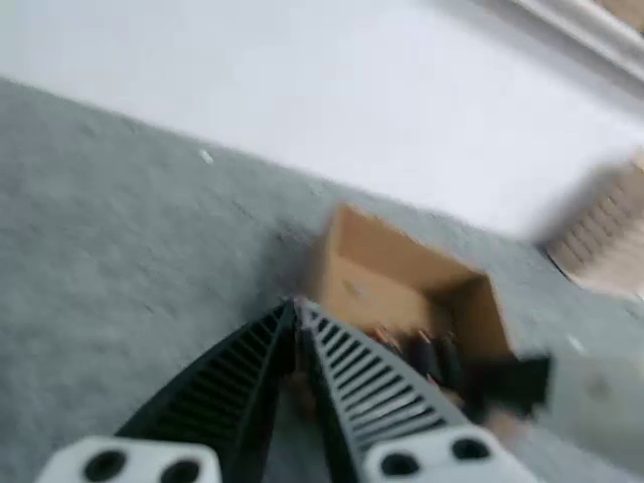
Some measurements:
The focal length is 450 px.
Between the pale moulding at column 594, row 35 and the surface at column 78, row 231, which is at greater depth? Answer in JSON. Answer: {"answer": "pale moulding at column 594, row 35"}
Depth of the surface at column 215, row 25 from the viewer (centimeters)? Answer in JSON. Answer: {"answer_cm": 39.5}
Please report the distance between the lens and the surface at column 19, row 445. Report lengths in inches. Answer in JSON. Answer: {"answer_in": 7.6}
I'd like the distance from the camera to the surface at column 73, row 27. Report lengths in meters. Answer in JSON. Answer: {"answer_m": 0.376}
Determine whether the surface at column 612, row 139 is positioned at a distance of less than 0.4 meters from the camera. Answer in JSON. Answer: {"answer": false}
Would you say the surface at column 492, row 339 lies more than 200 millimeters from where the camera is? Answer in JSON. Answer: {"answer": true}
